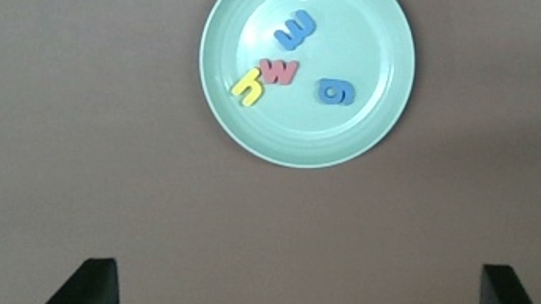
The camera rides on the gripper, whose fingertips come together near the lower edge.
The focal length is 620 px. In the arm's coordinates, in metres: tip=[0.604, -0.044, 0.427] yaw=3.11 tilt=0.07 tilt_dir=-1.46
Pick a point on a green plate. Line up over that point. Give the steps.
Green plate: at (358, 15)
Where the gripper would land: (335, 118)
Gap right in the image ~ 0.024 m
Gap up in the image ~ 0.100 m
Image right, in the arm's axes = (cos(yaw), sin(yaw)) = (cos(3.11), sin(3.11)) = (-1.000, 0.032)
Image up, in the arm's axes = (-sin(yaw), cos(yaw)) = (-0.032, -1.000)
Move = gap right * image right + gap up * image up = 0.024 * (-1.000, 0.032) + 0.100 * (-0.032, -1.000) = (-0.027, -0.099) m
New position = tip + move = (0.604, -0.044) + (-0.027, -0.099) = (0.577, -0.143) m
Length of the move = sqrt((-0.027)**2 + (-0.099)**2) = 0.103 m
Already lined up (within 0.02 m)? 0.103 >= 0.02, so no
